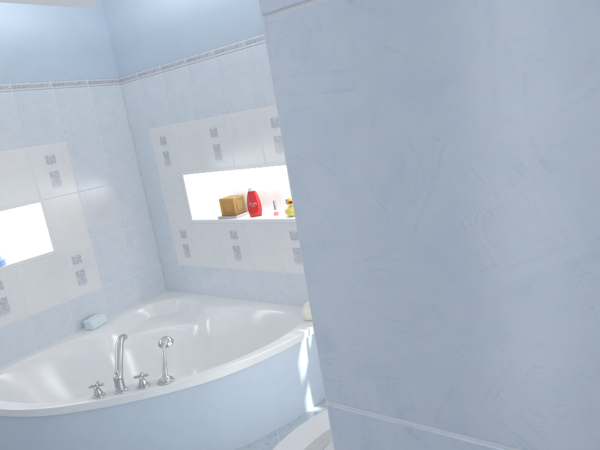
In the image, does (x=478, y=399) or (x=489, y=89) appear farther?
(x=478, y=399)

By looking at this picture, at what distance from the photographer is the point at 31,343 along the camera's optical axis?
10.5 ft

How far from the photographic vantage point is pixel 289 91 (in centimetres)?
41

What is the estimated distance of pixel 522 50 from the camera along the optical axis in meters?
0.30

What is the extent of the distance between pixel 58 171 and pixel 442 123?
3421 mm

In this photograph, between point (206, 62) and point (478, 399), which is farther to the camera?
point (206, 62)

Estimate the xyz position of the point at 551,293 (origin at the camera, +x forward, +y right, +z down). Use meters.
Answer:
(0.33, 0.16, 0.04)

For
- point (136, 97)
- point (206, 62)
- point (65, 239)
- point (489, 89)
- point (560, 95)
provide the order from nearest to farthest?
point (560, 95)
point (489, 89)
point (206, 62)
point (65, 239)
point (136, 97)

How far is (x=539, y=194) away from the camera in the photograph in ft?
1.04

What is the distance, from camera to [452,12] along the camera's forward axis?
1.04 feet

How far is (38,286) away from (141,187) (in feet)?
3.27

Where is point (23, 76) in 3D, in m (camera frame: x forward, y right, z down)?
(3.16, -1.68, -0.90)

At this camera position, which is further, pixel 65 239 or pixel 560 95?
pixel 65 239

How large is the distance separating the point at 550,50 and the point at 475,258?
0.14m

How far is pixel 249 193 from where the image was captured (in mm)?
3289

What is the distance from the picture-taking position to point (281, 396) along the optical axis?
2.75 metres

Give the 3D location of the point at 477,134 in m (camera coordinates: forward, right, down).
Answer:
(0.33, 0.11, -0.06)

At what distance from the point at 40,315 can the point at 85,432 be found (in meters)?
1.05

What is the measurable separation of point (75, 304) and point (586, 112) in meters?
3.58

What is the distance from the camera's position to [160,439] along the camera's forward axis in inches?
99.3

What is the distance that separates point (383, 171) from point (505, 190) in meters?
0.09

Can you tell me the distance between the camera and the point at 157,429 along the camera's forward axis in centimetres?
251

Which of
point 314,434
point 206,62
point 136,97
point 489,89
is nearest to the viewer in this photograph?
point 489,89
